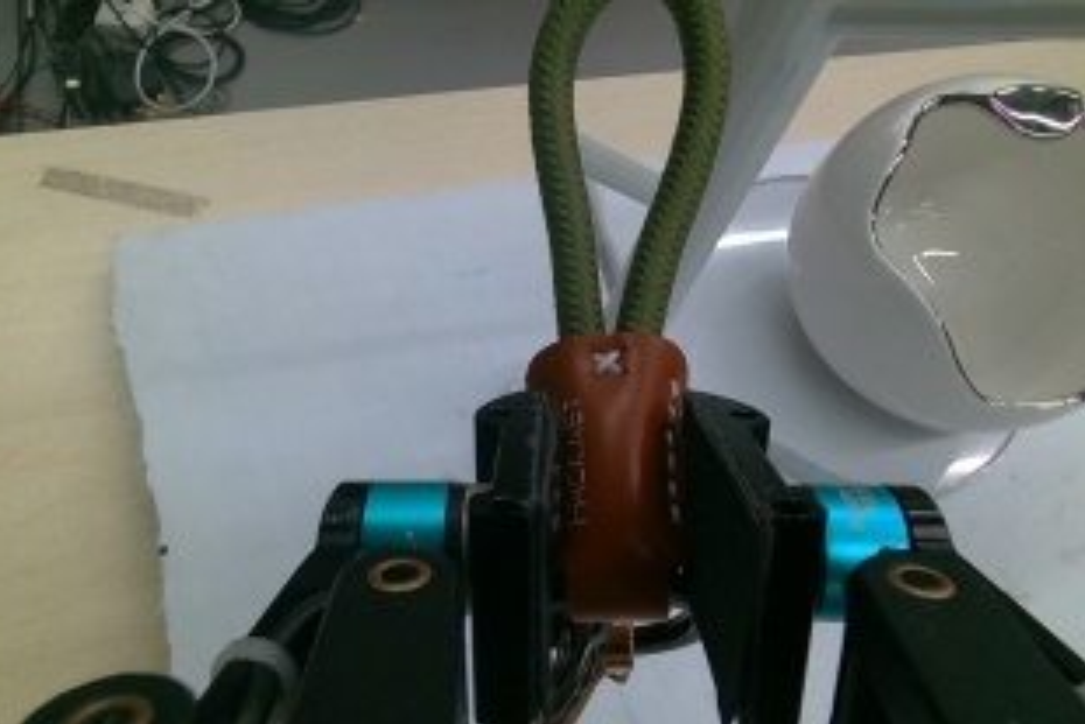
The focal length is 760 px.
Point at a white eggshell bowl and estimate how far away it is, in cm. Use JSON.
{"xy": [981, 278], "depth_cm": 33.1}
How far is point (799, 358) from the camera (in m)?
0.323
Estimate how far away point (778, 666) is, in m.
0.077
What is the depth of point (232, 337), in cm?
29.0
